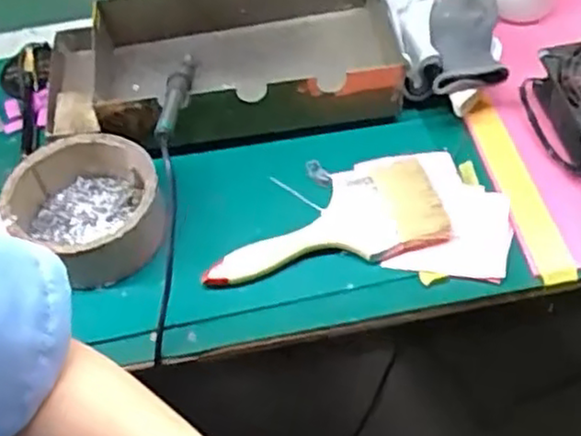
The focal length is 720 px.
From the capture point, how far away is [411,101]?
66.8cm

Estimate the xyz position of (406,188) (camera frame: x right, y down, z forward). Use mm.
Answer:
(97, -25, 595)

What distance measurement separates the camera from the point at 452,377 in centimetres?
110.6

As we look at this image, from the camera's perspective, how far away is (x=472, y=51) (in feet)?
2.057

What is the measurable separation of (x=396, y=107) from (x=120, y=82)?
272mm

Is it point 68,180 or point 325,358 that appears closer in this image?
point 68,180

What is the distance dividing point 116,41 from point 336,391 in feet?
2.190

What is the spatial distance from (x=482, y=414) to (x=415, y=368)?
0.119m

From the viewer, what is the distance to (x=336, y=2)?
72.8 centimetres

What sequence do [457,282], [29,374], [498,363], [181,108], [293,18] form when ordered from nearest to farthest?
[29,374] → [457,282] → [181,108] → [293,18] → [498,363]

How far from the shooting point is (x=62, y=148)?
0.607m

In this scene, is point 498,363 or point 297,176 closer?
point 297,176

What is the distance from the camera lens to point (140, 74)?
2.305ft

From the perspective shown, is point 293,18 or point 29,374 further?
point 293,18

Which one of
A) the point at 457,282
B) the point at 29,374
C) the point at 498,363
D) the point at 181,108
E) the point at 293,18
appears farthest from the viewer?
the point at 498,363

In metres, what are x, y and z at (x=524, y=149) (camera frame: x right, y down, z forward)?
(0.205, -0.060, 0.626)

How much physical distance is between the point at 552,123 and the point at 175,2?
14.59 inches

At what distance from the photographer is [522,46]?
0.737 meters

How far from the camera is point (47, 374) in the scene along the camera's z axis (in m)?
0.365

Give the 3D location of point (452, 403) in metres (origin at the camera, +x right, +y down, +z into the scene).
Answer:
(0.250, 0.285, 1.101)

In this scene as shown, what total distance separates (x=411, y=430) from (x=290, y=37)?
66.8 cm

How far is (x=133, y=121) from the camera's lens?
630 mm

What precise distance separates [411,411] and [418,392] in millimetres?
33
